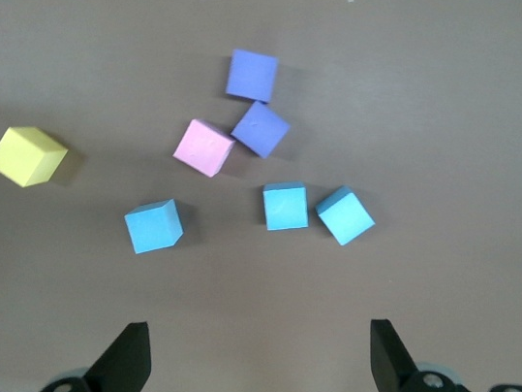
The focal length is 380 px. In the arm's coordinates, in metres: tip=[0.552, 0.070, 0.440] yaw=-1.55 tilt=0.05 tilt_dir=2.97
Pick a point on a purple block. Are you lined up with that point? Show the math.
Purple block: at (260, 130)
Going straight down, the gripper lands at: (278, 182)
Offset right in the image ≈ -0.024 m
Offset up in the image ≈ 0.082 m
Image right, in the arm's axes = (cos(yaw), sin(yaw)) = (cos(-1.55), sin(-1.55)) = (0.021, -1.000)
Image up, in the arm's axes = (-sin(yaw), cos(yaw)) = (1.000, 0.021)
Move = offset right × image right + offset up × image up = -0.024 × (0.021, -1.000) + 0.082 × (1.000, 0.021) = (0.081, 0.026) m
Goal = tip + move = (0.552, 0.070) + (0.081, 0.026) = (0.633, 0.096) m
Distance to move = √(0.081² + 0.026²) = 0.085 m
Lined up (within 0.02 m)? 0.085 ≥ 0.02, so no
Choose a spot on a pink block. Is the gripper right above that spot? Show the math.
Pink block: at (203, 147)
Going straight down, the gripper lands at: (278, 182)
Offset right in the image ≈ -0.104 m
Offset up in the image ≈ 0.058 m
Image right, in the arm's axes = (cos(yaw), sin(yaw)) = (cos(-1.55), sin(-1.55)) = (0.021, -1.000)
Image up, in the arm's axes = (-sin(yaw), cos(yaw)) = (1.000, 0.021)
Move = offset right × image right + offset up × image up = -0.104 × (0.021, -1.000) + 0.058 × (1.000, 0.021) = (0.056, 0.105) m
Goal = tip + move = (0.552, 0.070) + (0.056, 0.105) = (0.608, 0.175) m
Distance to move = √(0.056² + 0.105²) = 0.119 m
Lined up (within 0.02 m)? 0.119 ≥ 0.02, so no
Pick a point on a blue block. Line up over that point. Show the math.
Blue block: at (154, 225)
Going straight down, the gripper lands at: (278, 182)
Offset right in the image ≈ -0.182 m
Offset up in the image ≈ -0.054 m
Image right, in the arm's axes = (cos(yaw), sin(yaw)) = (cos(-1.55), sin(-1.55)) = (0.021, -1.000)
Image up, in the arm's axes = (-sin(yaw), cos(yaw)) = (1.000, 0.021)
Move = offset right × image right + offset up × image up = -0.182 × (0.021, -1.000) + (-0.054) × (1.000, 0.021) = (-0.058, 0.181) m
Goal = tip + move = (0.552, 0.070) + (-0.058, 0.181) = (0.494, 0.251) m
Distance to move = √((-0.058)² + 0.181²) = 0.190 m
Lined up before moving (within 0.02 m)? 0.190 ≥ 0.02, so no
